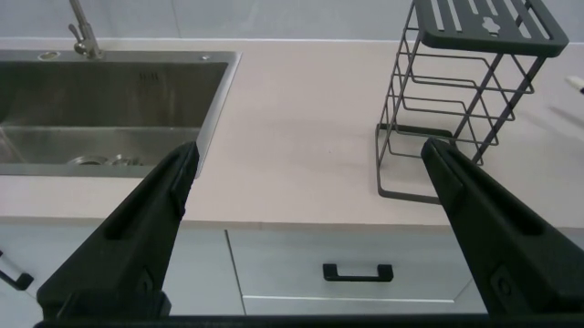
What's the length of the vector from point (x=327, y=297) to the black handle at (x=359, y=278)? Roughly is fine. 10 cm
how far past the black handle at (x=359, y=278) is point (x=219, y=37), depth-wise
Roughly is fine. 31 cm
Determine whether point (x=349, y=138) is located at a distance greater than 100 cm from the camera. no
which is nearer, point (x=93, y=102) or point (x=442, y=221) point (x=442, y=221)
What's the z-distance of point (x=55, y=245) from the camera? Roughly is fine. 40 cm
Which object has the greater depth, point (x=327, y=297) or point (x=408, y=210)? point (x=327, y=297)
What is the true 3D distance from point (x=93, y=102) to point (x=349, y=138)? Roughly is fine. 60 cm
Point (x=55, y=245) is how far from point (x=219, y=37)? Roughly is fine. 57 cm
